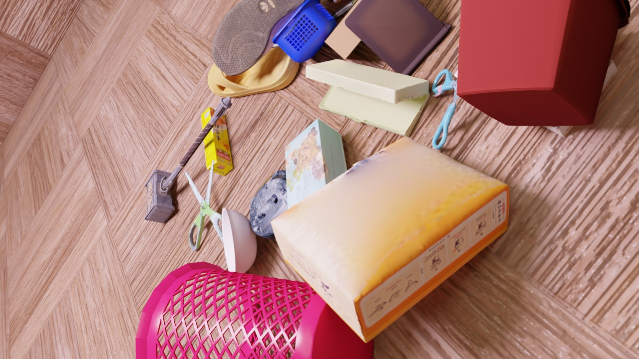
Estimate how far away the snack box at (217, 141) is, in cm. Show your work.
Edges: (210, 107), (221, 175)
Physical size across the view ≈ 13.2 cm
Size in pixels = √((221 − 210)² + (175 − 107)²) = 69 px
Focal length ≈ 460 px
Depth = focal length × physical size / size in pixels = 460 × 13.2 / 69 = 88.0 cm
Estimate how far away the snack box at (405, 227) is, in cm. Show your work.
Edges: (340, 317), (505, 183)
Physical size across the view ≈ 21.7 cm
Size in pixels = √((505 − 340)² + (317 − 183)²) = 213 px
Depth = focal length × physical size / size in pixels = 460 × 21.7 / 213 = 46.9 cm
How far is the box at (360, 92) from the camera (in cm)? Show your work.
Edges: (305, 76), (424, 107)
Physical size across the view ≈ 17.3 cm
Size in pixels = √((424 − 305)² + (107 − 76)²) = 123 px
Depth = focal length × physical size / size in pixels = 460 × 17.3 / 123 = 64.7 cm
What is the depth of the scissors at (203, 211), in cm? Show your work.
Edges: (187, 173), (194, 251)
Physical size across the view ≈ 13.8 cm
Size in pixels = √((194 − 187)² + (251 − 173)²) = 78 px
Depth = focal length × physical size / size in pixels = 460 × 13.8 / 78 = 81.4 cm
